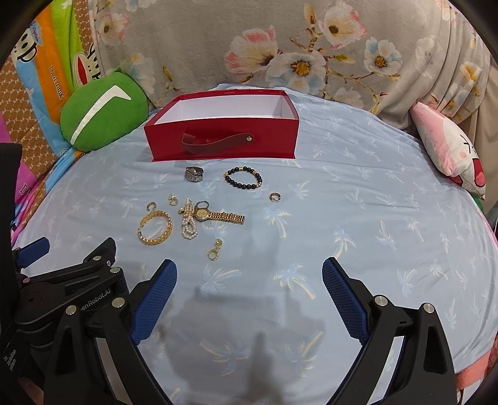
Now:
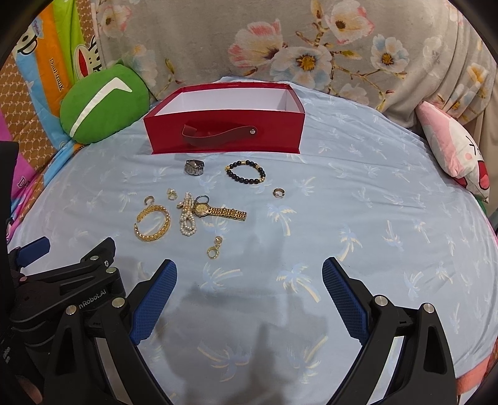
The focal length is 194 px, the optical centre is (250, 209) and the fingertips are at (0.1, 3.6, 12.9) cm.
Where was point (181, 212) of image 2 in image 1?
[182, 217]
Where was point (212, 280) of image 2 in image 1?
[212, 280]
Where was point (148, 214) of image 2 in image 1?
[150, 220]
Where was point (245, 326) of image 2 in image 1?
[244, 323]
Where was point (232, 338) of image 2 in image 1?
[232, 334]
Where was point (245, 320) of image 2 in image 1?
[244, 318]
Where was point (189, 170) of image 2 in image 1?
[189, 176]
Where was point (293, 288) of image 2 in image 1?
[289, 287]
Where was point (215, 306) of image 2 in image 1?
[215, 305]
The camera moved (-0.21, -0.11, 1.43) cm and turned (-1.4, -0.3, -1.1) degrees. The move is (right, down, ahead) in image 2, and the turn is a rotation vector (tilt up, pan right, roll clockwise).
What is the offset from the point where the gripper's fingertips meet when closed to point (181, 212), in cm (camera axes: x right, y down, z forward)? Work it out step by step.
Match in image 1: (182, 217)
Lens distortion: small
Without the rotation = (182, 217) rotated by (1.4, 0.3, 1.1) degrees = (183, 211)
Shift in x = 183 - 181 = 2 px, too small to triangulate
Estimated depth ~ 27.1 cm
Right of the camera ~ -10.1 cm
Down from the camera ~ 0.4 cm
Offset = (right, down, depth) - fingertips = (-10.1, 0.4, 27.1) - (0.1, 3.6, 12.9) = (-10.2, -3.2, 14.2) cm
Would closing now pinch that exact spot? no
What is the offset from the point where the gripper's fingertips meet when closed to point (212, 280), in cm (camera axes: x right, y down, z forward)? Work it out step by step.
Match in image 1: (212, 280)
Lens distortion: small
Without the rotation = (212, 280) rotated by (1.4, 0.3, 1.1) degrees = (212, 274)
Shift in y = 274 - 280 = -6 px, too small to triangulate
Estimated depth ~ 20.3 cm
Right of the camera ~ -4.2 cm
Down from the camera ~ 7.9 cm
Offset = (right, down, depth) - fingertips = (-4.2, 7.9, 20.3) - (0.1, 3.6, 12.9) = (-4.3, 4.3, 7.4) cm
Would closing now pinch that exact spot? no
